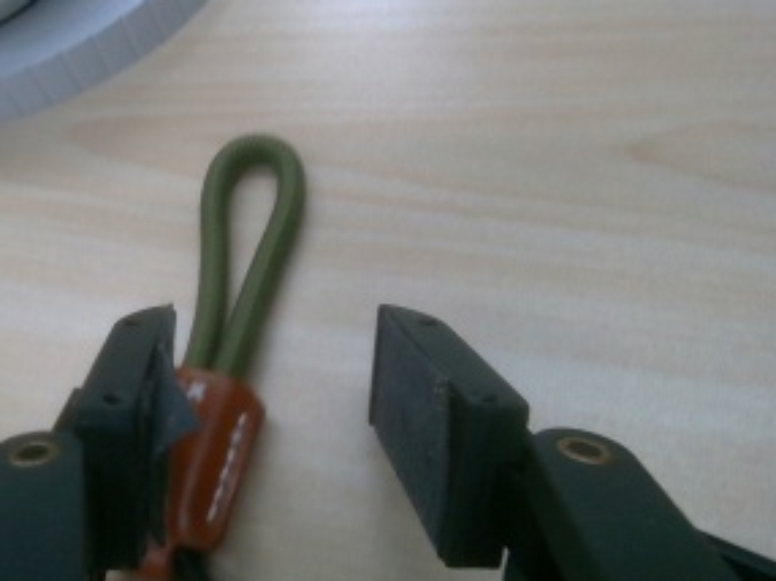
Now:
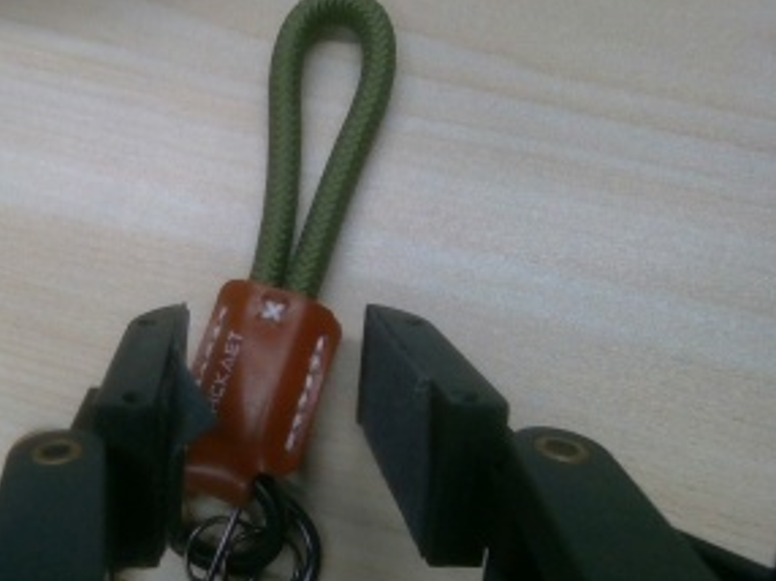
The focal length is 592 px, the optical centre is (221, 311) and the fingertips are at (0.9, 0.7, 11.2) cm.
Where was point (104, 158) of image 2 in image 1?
[63, 280]
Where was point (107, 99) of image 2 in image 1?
[68, 232]
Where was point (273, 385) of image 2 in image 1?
[200, 452]
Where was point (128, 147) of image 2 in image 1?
[84, 269]
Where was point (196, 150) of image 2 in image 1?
[141, 268]
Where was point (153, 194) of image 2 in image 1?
[103, 306]
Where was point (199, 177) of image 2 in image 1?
[143, 290]
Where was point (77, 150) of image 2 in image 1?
[40, 275]
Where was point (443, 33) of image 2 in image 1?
[346, 163]
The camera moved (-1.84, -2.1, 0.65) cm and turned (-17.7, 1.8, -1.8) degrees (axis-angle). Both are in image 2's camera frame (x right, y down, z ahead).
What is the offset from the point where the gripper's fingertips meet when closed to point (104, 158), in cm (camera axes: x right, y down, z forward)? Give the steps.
Same point in image 1: (63, 280)
Lens distortion: small
Corrected for the turn = (63, 280) rotated by (17.7, -1.8, 1.8) degrees = (35, 80)
Disparity in y = 80 - 158 = -78 px
Pixels from centre = 80 - 311 = -231 px
Depth = (focal length × move down - pixels from centre × move ahead) / disparity = (592 × (-2.1) - (-231) × 0.65) / (-78) = (-1243.2 - (-150.15)) / (-78) = -1093.05 / (-78) = 14.0 cm
Right of the camera = (x - centre x) × depth / focal length = (104 - 221) × 14.0 / 592 = -2.8 cm
Down from the camera = (y - centre y) × depth / focal length = (158 - 311) × 14.0 / 592 = -3.6 cm
From the fingertips = (right, down, depth) - fingertips = (-2.8, -3.6, 14.0) - (0.9, 0.7, 11.2) = (-3.7, -4.3, 2.8) cm
Would the fingertips close on that exact spot? no
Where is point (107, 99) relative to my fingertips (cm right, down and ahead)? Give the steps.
Same point in image 1: (68, 232)
Lens distortion: small
Corrected for the turn = (68, 232) rotated by (17.7, -1.8, 1.8) degrees = (38, 24)
Disparity in y = 24 - 99 = -75 px
Pixels from centre = 24 - 311 = -287 px
Depth = (focal length × move down - pixels from centre × move ahead) / disparity = (592 × (-2.1) - (-287) × 0.65) / (-75) = (-1243.2 - (-186.55)) / (-75) = -1056.65 / (-75) = 14.1 cm
Right of the camera = (x - centre x) × depth / focal length = (107 - 221) × 14.1 / 592 = -2.7 cm
Down from the camera = (y - centre y) × depth / focal length = (99 - 311) × 14.1 / 592 = -5.0 cm
From the fingertips = (right, down, depth) - fingertips = (-2.7, -5.0, 14.1) - (0.9, 0.7, 11.2) = (-3.6, -5.7, 2.9) cm
Would the fingertips close on that exact spot? no
